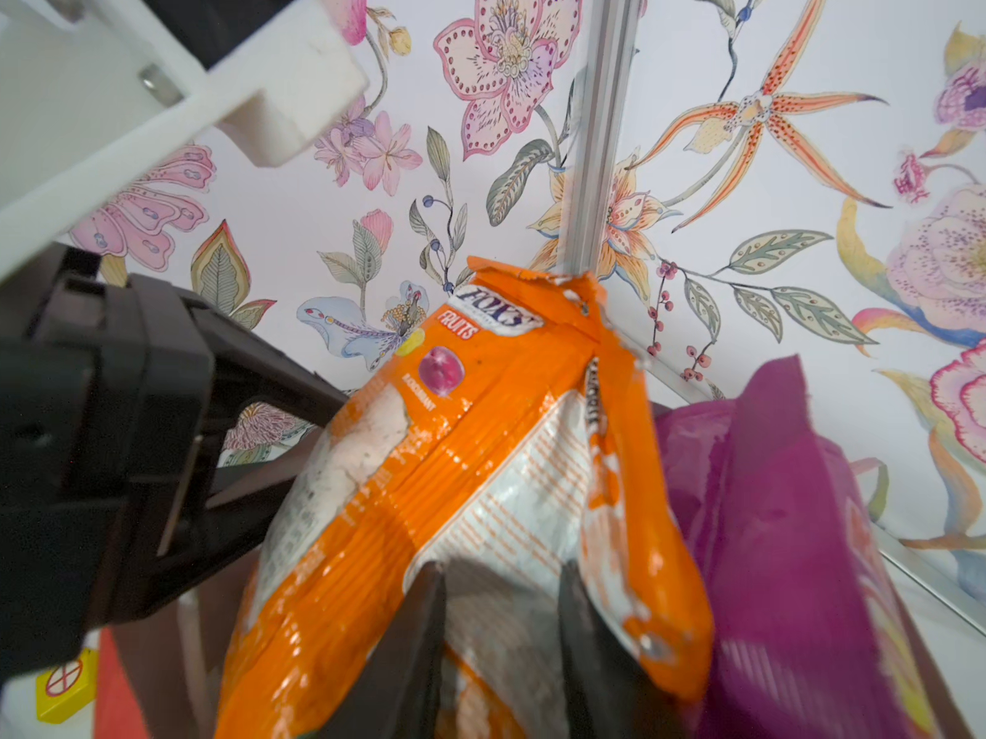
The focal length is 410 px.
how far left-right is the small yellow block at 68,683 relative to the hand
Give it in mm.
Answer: left 303 mm
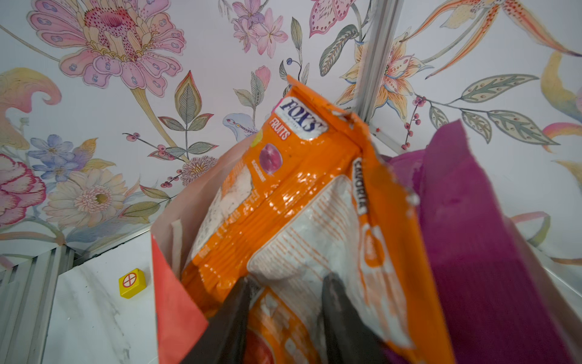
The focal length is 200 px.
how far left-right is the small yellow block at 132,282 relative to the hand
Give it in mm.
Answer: left 245 mm
